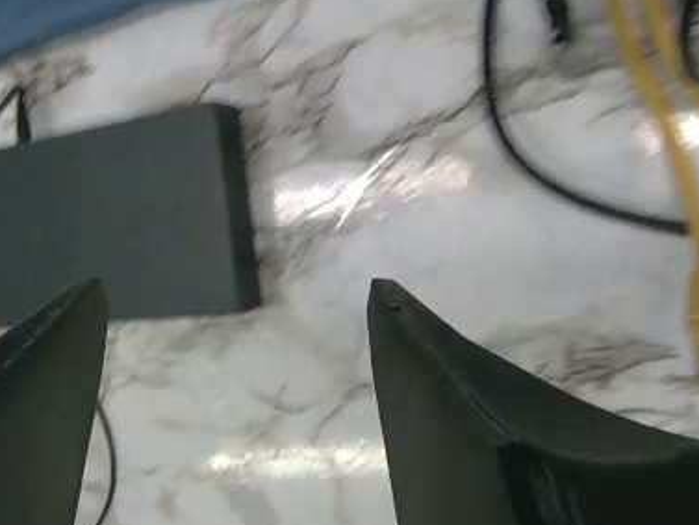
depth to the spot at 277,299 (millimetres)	351
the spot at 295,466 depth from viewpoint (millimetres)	355
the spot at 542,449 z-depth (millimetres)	66
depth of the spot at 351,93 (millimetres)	329
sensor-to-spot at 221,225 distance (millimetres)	328
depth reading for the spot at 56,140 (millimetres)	358
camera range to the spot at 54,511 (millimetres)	109
